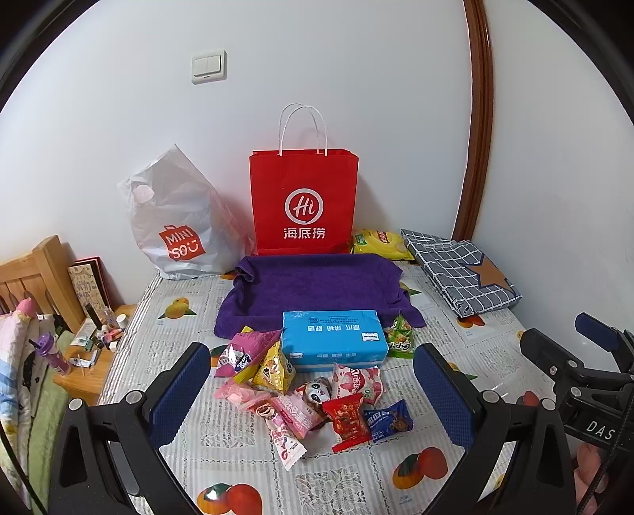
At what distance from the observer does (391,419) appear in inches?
10.44

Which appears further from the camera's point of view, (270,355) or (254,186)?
(254,186)

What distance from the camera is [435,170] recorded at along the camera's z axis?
636 millimetres

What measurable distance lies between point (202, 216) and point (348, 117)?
432 mm

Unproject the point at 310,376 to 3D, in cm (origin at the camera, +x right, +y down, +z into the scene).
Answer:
(-0.3, 15.5, 34.7)

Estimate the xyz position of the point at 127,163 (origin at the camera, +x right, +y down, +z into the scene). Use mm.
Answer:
(-505, -304, 470)

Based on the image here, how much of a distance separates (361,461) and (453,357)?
0.250 meters

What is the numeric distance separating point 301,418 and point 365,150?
2.032 ft

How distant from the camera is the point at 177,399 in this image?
0.234 feet

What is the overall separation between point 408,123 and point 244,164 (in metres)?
0.463

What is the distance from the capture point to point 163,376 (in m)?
0.073

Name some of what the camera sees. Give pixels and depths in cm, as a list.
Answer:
- fruit-print tabletop (337, 483): 21.0 cm
- blue tissue pack (335, 343): 33.4 cm
- red packet (349, 422): 25.4 cm
- red paper bag (303, 202): 50.9 cm
- dark blue packet (388, 420): 26.4 cm
- purple towel (317, 289): 51.9 cm

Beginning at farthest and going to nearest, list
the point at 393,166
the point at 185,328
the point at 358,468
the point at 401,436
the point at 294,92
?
the point at 393,166 > the point at 294,92 > the point at 185,328 > the point at 401,436 > the point at 358,468

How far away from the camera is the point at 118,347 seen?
0.348 metres

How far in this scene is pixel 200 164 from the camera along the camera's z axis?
527mm

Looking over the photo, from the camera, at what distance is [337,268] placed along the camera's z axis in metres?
0.580

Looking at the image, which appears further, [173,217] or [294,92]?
[294,92]

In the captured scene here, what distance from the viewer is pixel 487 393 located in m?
0.062
